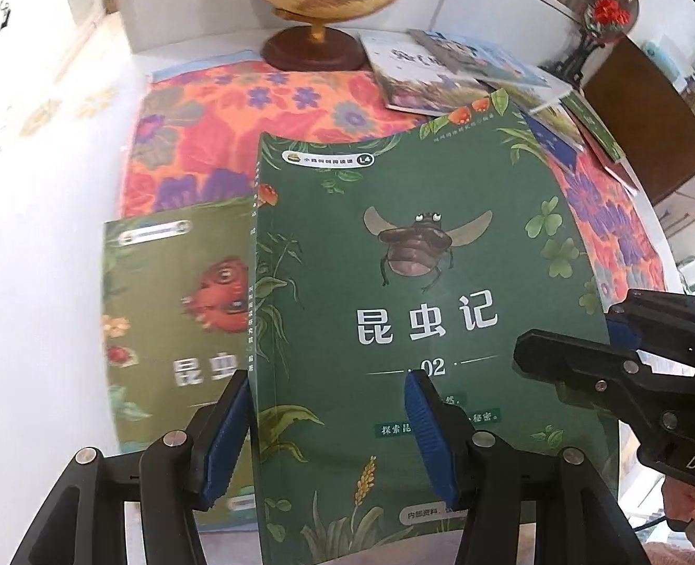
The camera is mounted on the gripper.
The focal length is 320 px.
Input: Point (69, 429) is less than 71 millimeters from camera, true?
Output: No.
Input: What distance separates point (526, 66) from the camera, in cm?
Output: Approximately 45.7 centimeters.
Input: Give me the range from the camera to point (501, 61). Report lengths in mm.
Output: I'd estimate 439 millimeters.
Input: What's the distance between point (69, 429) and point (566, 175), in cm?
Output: My estimate is 60.6 centimeters.
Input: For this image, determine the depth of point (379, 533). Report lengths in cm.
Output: Somewhere near 9.7 centimeters.
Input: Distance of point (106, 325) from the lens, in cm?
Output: Maybe 17.2 centimeters.
